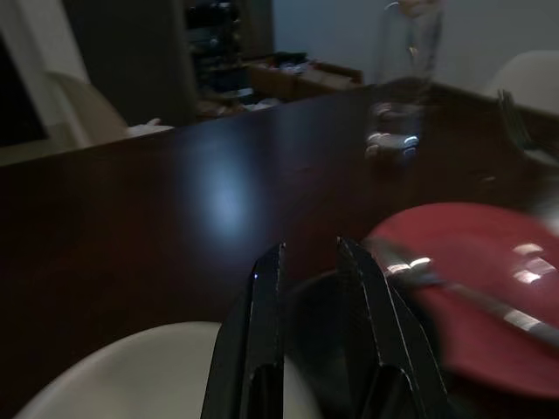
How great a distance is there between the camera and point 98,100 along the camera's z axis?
3.086 ft

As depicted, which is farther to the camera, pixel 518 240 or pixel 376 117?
pixel 376 117

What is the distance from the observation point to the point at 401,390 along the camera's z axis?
0.213 ft

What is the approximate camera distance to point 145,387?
0.706ft

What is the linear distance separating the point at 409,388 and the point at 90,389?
20.1 centimetres

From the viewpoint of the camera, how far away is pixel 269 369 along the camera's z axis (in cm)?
6.6

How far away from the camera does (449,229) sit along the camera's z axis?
367 millimetres

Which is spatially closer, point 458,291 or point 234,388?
point 234,388

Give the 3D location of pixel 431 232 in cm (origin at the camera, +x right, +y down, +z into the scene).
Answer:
(14.8, 2.5, 36.3)

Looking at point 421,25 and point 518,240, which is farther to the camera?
point 421,25

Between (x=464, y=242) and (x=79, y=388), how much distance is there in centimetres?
33.7

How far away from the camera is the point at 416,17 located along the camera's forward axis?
1.495 ft

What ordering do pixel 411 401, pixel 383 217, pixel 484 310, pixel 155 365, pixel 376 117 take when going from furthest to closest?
1. pixel 376 117
2. pixel 383 217
3. pixel 484 310
4. pixel 155 365
5. pixel 411 401

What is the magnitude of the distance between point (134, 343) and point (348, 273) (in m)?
0.175

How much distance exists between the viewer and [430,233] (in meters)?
0.362

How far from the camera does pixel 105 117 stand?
38.25 inches

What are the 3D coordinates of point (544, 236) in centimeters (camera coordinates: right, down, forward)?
(25.0, 2.9, 34.6)

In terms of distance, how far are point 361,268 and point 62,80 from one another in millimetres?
1144

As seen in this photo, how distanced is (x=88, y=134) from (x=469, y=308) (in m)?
1.137

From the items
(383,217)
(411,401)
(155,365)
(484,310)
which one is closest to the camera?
(411,401)

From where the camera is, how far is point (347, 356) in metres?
0.085

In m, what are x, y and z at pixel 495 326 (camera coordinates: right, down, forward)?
(0.161, 0.091, 0.273)

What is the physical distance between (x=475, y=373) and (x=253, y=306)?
21.1cm
